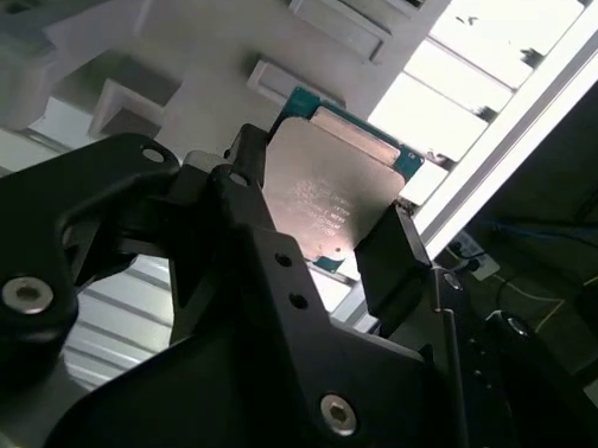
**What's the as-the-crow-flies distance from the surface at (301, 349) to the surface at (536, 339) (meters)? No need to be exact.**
0.07 m

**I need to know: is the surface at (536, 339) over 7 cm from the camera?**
Yes

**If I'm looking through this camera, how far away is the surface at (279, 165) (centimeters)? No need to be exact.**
14 cm

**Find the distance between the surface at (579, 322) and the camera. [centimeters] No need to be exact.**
151 cm

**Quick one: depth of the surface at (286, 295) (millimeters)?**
77 mm

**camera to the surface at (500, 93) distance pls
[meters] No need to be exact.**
0.29 m

